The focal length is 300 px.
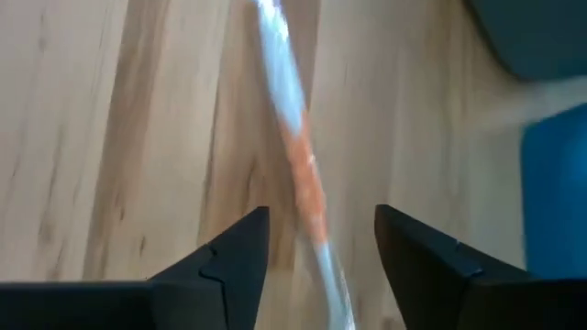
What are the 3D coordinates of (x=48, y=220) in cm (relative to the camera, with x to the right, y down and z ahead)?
(-10.4, 2.3, 12.2)

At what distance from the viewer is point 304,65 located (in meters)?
0.14

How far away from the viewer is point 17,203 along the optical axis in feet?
0.40

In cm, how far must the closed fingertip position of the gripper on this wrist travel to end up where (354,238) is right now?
3.8

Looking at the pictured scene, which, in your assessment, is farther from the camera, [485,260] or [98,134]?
[98,134]

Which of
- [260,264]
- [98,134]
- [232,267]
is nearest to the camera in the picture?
[232,267]

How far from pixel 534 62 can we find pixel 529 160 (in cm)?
5.0

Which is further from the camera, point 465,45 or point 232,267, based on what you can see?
point 465,45

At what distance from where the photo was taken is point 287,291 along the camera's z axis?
5.23 inches

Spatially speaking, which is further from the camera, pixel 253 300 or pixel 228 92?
pixel 228 92

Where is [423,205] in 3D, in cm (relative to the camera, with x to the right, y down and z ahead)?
(6.2, 2.1, 14.7)

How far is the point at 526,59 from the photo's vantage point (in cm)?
15.0

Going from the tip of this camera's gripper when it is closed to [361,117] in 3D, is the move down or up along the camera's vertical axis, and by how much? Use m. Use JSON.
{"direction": "up", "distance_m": 0.042}

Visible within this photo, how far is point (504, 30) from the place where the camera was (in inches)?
5.92

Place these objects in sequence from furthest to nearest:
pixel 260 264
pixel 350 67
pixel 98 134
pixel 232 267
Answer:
pixel 350 67 → pixel 98 134 → pixel 260 264 → pixel 232 267

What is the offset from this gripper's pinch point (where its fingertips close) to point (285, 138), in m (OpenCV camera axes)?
(-0.017, -0.030, 0.028)

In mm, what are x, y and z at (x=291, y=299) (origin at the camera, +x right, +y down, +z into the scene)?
(-4, 61, 133)

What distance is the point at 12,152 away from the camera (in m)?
0.12

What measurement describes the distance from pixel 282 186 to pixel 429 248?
0.08 metres

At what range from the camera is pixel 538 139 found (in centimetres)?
15.4

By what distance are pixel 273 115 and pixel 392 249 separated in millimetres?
81

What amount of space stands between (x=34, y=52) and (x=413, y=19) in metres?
0.18

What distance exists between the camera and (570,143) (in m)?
0.14

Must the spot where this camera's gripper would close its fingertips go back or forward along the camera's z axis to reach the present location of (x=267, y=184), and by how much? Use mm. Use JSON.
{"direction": "forward", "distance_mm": 27}

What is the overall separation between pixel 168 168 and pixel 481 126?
0.16 metres

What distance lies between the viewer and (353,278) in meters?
0.14

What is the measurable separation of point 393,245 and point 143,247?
0.10 metres
